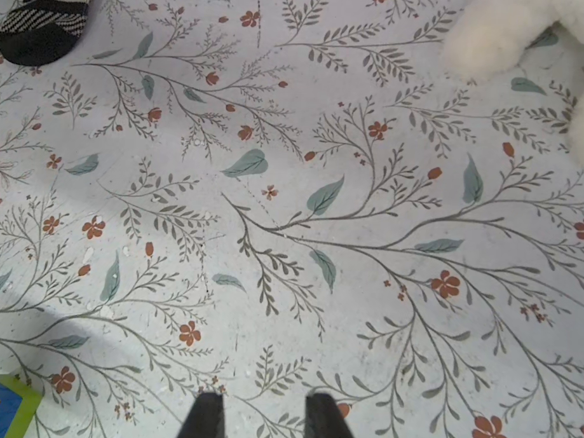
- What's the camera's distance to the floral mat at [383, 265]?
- 11 in
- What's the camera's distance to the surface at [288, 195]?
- 12 in
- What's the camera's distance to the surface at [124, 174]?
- 13 in
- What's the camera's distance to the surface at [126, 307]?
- 12 in
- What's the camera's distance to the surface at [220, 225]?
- 12 in
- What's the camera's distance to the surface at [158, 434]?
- 11 in
